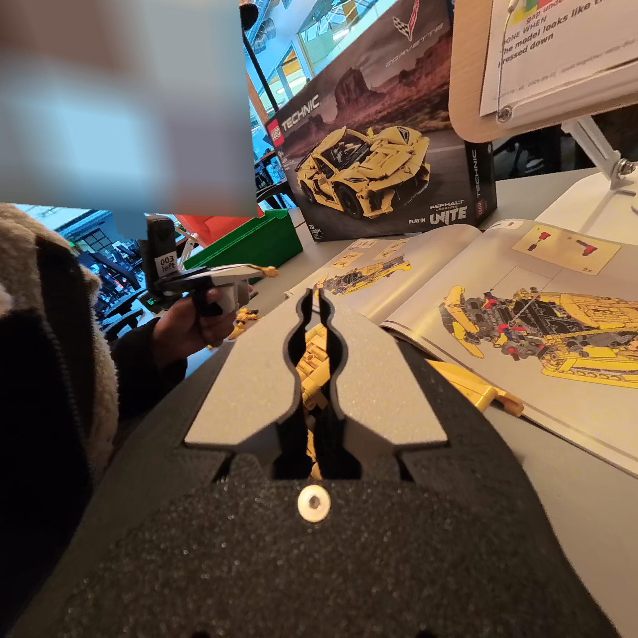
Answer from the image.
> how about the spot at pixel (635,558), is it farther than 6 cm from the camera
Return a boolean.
True
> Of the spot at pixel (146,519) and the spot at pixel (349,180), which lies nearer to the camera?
The spot at pixel (146,519)
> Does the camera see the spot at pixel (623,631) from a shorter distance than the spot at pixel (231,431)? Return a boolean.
False
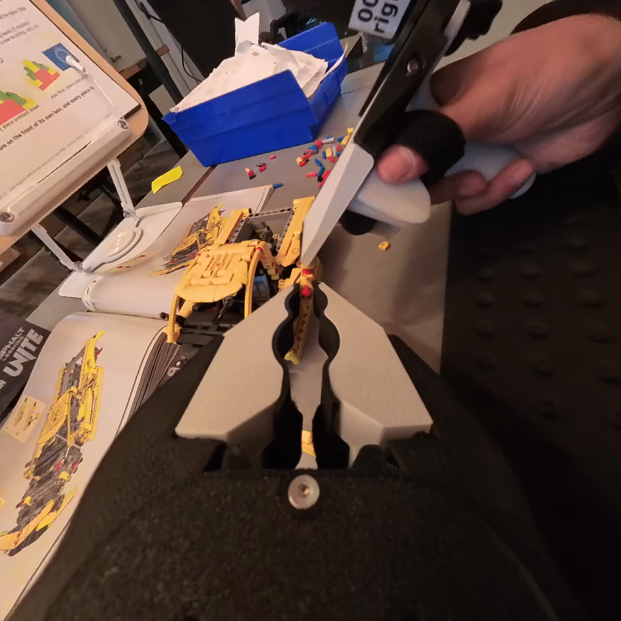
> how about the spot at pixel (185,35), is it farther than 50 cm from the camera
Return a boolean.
True
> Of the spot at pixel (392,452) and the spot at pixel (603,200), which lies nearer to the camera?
The spot at pixel (392,452)
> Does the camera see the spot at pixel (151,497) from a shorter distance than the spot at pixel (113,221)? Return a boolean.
True
